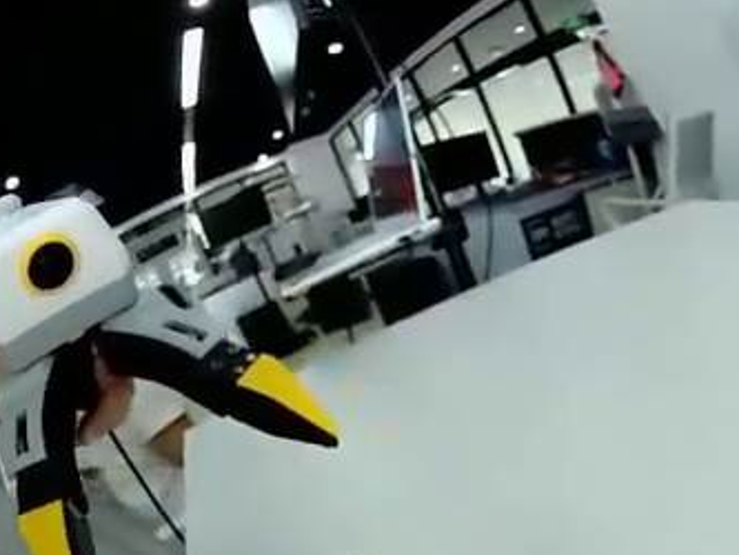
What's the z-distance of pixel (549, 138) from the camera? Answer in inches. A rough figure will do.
111 inches

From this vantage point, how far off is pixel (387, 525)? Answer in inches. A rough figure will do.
10 inches

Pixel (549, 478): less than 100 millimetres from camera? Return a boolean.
false

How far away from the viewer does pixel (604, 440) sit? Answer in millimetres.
246 millimetres

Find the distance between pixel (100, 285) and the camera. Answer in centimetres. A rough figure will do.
19 centimetres

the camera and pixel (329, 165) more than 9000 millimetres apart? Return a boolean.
false

